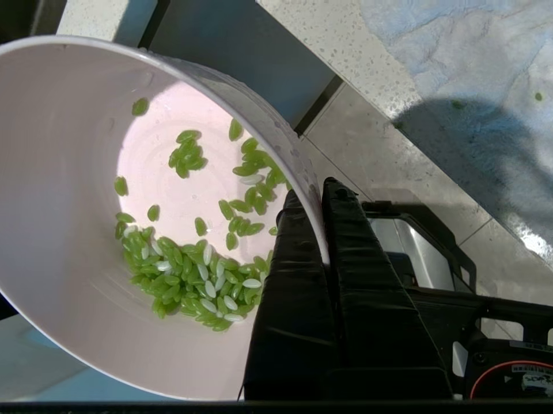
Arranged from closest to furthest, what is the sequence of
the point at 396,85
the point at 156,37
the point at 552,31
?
the point at 552,31 < the point at 396,85 < the point at 156,37

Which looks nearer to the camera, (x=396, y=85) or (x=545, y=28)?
(x=545, y=28)

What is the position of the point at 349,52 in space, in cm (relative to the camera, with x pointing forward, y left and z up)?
(32.7, -6.5, 13.8)

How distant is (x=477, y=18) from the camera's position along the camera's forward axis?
26.3 cm

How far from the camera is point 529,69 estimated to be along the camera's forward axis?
0.251 metres

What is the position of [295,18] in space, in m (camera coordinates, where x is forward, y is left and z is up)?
(0.349, -0.018, 0.179)

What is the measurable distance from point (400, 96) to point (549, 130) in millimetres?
114

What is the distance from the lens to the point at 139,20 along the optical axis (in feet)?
1.494

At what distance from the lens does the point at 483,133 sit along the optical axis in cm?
27.5

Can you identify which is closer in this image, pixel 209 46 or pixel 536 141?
pixel 536 141

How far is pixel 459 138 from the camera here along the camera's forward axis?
11.26 inches

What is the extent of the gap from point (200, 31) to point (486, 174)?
44.6cm

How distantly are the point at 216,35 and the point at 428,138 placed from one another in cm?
40.5

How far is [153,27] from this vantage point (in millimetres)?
484

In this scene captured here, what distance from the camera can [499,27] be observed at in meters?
0.256

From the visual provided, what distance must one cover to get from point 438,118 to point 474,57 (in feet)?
0.165

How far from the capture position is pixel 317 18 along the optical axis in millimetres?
338
